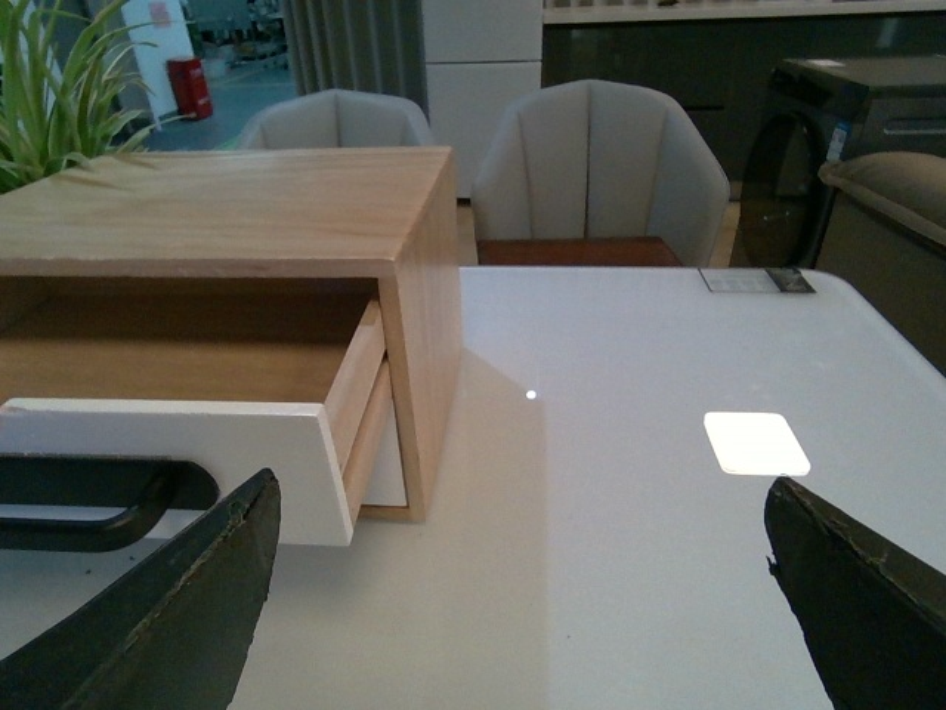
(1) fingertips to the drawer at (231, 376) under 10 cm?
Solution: no
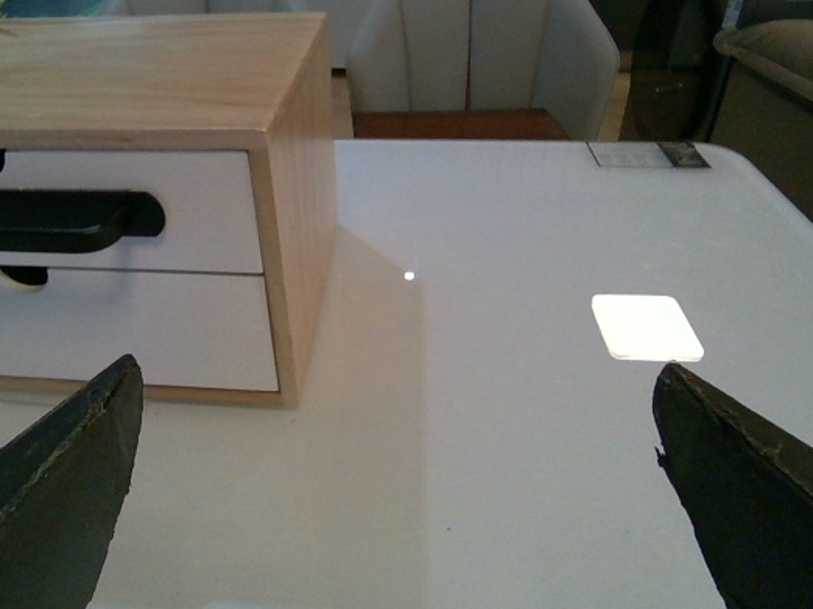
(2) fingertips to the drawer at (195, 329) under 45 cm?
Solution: yes
